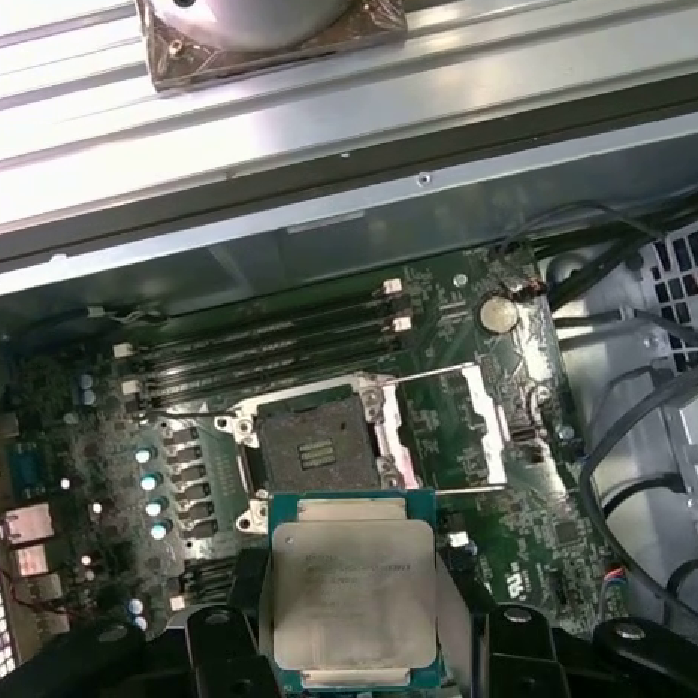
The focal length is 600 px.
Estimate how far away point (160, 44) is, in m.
0.357
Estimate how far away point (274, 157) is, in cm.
36.3
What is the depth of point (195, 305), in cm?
33.0
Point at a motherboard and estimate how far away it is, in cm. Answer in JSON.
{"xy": [144, 443], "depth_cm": 32.6}
